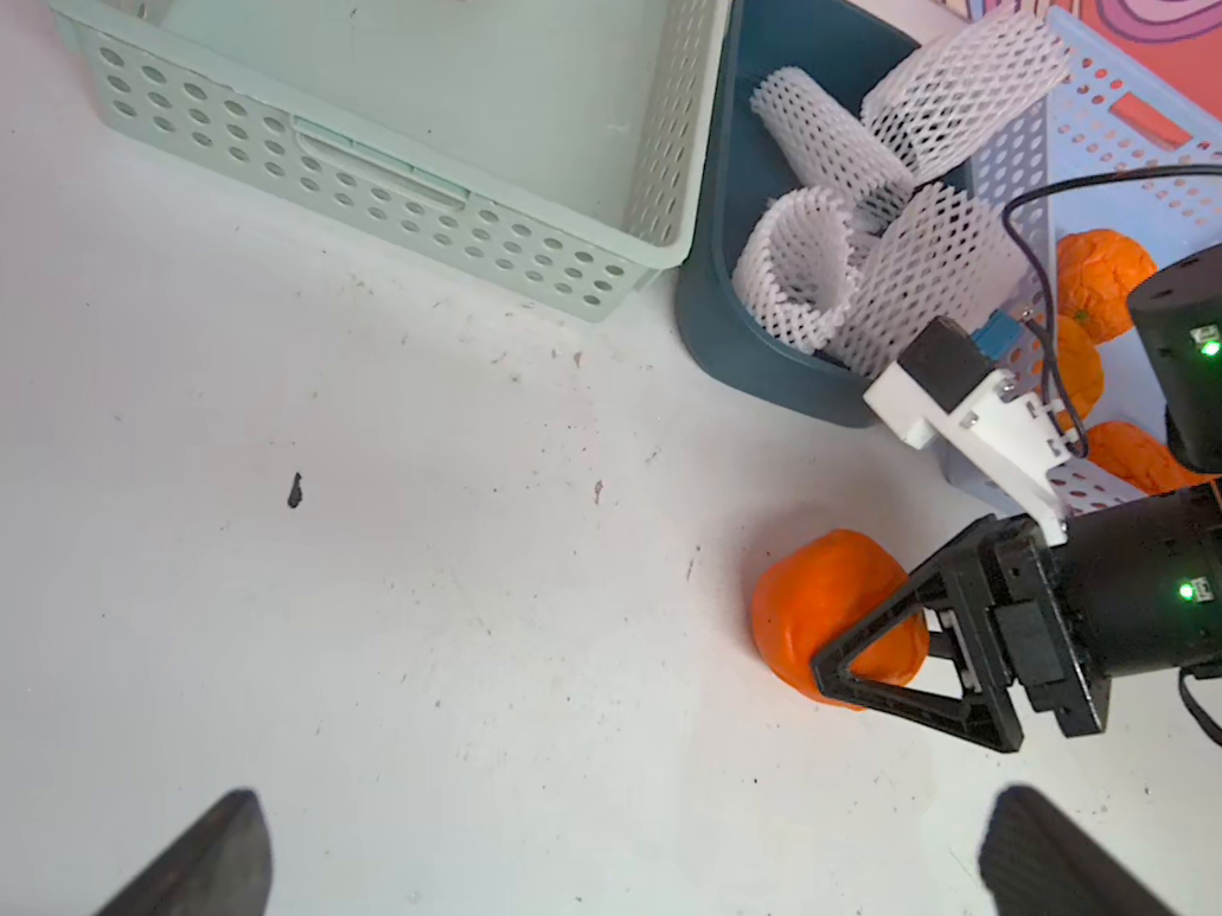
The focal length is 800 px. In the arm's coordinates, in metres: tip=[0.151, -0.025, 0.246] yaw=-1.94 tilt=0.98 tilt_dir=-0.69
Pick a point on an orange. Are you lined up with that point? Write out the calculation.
Orange: pixel (832, 578)
Spot straight below the gripper: (353, 805)
Error right in the image ≈ 0.181 m
Error up in the image ≈ 0.082 m
Image right, in the arm's axes = (cos(yaw), sin(yaw)) = (cos(-1.94), sin(-1.94)) = (-0.361, -0.933)
Image up, in the arm's axes = (-sin(yaw), cos(yaw)) = (0.933, -0.361)
Move = error right × image right + error up × image up = 0.181 × (-0.361, -0.933) + 0.082 × (0.933, -0.361) = (0.011, -0.198) m
New position = tip + move = (0.151, -0.025) + (0.011, -0.198) = (0.162, -0.223) m
Distance to move = √(0.011² + (-0.198)²) = 0.198 m
Lined up (within 0.02 m)? 0.198 ≥ 0.02, so no
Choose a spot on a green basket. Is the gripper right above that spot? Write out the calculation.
Green basket: pixel (493, 123)
Spot straight below the gripper: (353, 805)
Error right in the image ≈ 0.029 m
Error up in the image ≈ 0.303 m
Image right, in the arm's axes = (cos(yaw), sin(yaw)) = (cos(-1.94), sin(-1.94)) = (-0.361, -0.933)
Image up, in the arm's axes = (-sin(yaw), cos(yaw)) = (0.933, -0.361)
Move = error right × image right + error up × image up = 0.029 × (-0.361, -0.933) + 0.303 × (0.933, -0.361) = (0.272, -0.136) m
New position = tip + move = (0.151, -0.025) + (0.272, -0.136) = (0.423, -0.161) m
Distance to move = √(0.272² + (-0.136)²) = 0.304 m
Lined up (within 0.02 m)? 0.304 ≥ 0.02, so no
